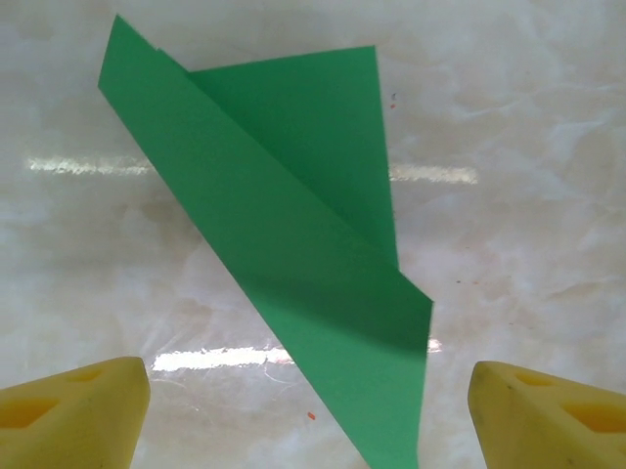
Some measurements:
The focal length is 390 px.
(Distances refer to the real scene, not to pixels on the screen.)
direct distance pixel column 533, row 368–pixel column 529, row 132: 10 cm
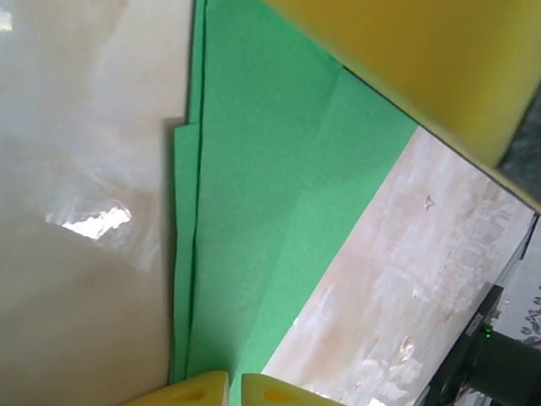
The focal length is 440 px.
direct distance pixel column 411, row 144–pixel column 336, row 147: 5 cm
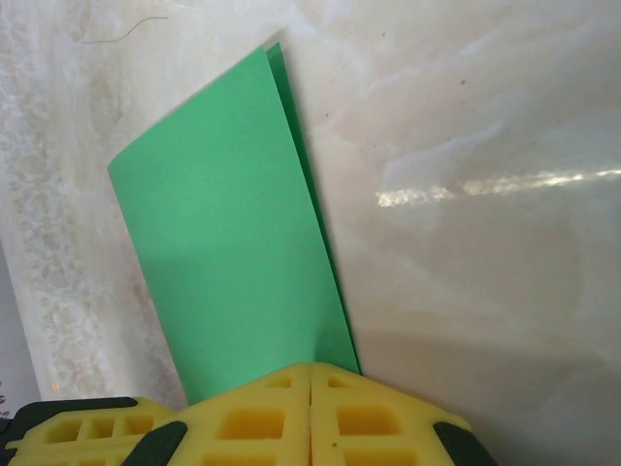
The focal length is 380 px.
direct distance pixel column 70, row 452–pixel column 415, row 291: 12 cm
